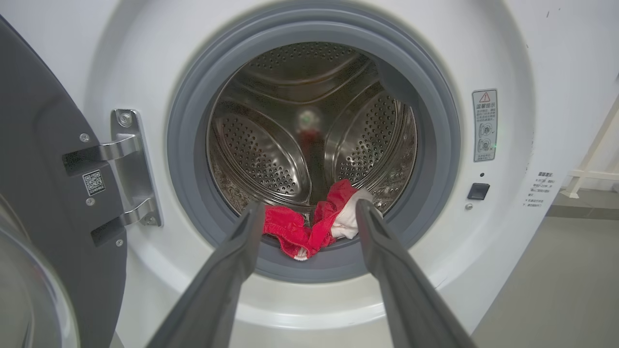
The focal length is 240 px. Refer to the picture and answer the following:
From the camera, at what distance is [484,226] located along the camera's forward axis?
0.300 metres

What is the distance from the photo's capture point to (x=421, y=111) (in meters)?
0.255

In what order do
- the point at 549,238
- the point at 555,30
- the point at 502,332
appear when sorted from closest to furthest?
the point at 555,30 → the point at 502,332 → the point at 549,238

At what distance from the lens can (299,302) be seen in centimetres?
35.3

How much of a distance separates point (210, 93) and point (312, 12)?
0.120 metres

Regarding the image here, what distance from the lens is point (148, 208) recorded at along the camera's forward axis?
27.0cm

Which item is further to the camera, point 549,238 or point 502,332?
point 549,238

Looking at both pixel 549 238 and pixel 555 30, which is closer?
pixel 555 30

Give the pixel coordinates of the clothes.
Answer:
(300, 230)

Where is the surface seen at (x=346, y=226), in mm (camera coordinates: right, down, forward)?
(59, 92, 374)

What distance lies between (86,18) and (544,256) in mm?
1363

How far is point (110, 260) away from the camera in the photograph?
0.228m

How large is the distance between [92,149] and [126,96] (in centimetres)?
6.1

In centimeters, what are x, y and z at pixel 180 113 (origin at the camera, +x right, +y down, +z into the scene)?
(-13.0, -5.6, 23.6)

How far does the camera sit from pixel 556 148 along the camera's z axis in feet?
0.802

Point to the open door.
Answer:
(43,193)

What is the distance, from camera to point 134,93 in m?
0.227

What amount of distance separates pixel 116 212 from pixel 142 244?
8.8 cm

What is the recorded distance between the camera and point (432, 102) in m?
0.237
